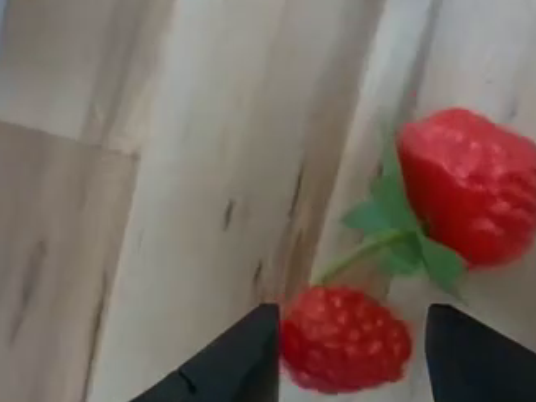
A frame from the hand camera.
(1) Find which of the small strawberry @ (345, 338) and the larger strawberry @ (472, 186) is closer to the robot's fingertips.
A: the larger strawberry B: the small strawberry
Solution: B: the small strawberry
